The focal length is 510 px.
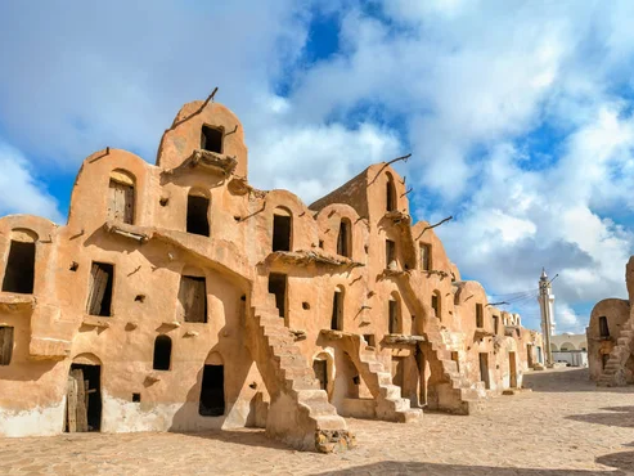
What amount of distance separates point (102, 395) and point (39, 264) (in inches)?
192

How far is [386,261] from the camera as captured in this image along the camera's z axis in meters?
27.5

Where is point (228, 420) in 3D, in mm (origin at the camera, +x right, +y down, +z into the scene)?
(-3362, 6895, 19299)

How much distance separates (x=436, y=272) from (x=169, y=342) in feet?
54.2

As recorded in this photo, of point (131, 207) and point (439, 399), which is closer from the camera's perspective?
point (131, 207)

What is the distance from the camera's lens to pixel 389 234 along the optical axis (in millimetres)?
28020

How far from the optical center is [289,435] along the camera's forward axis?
1569cm

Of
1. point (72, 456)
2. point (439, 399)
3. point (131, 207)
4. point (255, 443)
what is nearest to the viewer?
point (72, 456)

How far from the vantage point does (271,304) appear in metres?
20.2

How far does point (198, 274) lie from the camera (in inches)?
796

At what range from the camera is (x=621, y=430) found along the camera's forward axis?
17.6 metres

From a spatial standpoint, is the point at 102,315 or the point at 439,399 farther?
the point at 439,399

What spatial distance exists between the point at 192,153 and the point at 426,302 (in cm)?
1481

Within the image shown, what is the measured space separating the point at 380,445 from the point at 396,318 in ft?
40.9

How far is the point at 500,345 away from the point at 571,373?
13.2 meters

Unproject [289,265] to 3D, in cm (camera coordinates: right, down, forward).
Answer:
(-119, 122, 2240)

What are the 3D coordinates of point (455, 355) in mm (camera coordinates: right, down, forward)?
(8423, 7137, 31013)

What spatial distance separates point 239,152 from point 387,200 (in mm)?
9851

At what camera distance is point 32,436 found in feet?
51.4

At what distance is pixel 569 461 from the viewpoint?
1278cm

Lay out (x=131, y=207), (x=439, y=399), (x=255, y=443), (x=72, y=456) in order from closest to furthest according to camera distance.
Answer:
(x=72, y=456) < (x=255, y=443) < (x=131, y=207) < (x=439, y=399)

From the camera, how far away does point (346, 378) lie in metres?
23.7

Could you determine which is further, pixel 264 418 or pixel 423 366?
pixel 423 366
